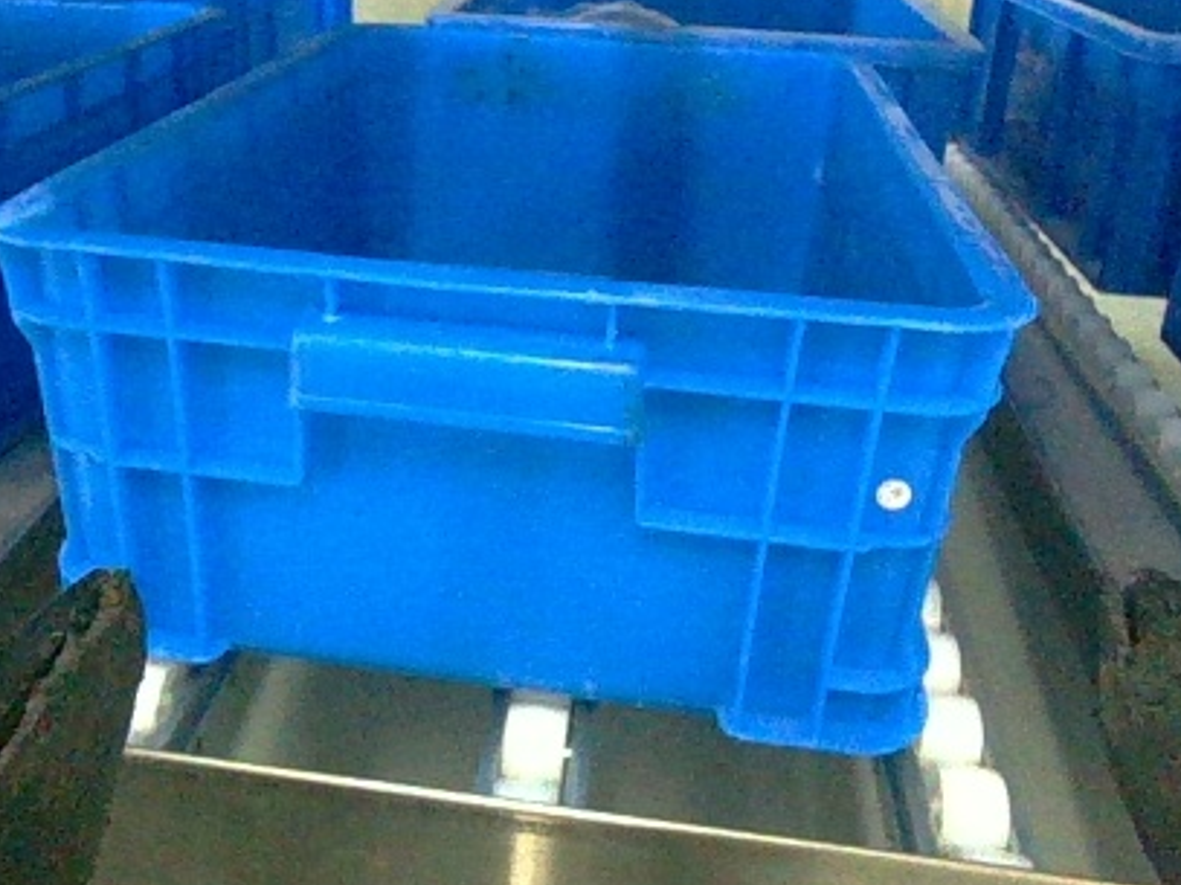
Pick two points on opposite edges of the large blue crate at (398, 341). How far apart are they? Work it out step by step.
Real span ~ 30.0 cm
Edges: (9, 287), (977, 422)
Span in pixels = sqrt((977 - 9)**2 + (422 - 287)**2) = 977 px
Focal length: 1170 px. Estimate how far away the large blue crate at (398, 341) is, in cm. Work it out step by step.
Depth = focal length * real span / span in pixels = 1170 * 30.0 / 977 = 35.9 cm
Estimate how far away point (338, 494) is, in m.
0.381
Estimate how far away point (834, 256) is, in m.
0.630
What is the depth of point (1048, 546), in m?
0.533
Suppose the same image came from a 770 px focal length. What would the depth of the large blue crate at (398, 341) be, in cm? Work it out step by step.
Depth = focal length * real span / span in pixels = 770 * 30.0 / 977 = 23.6 cm
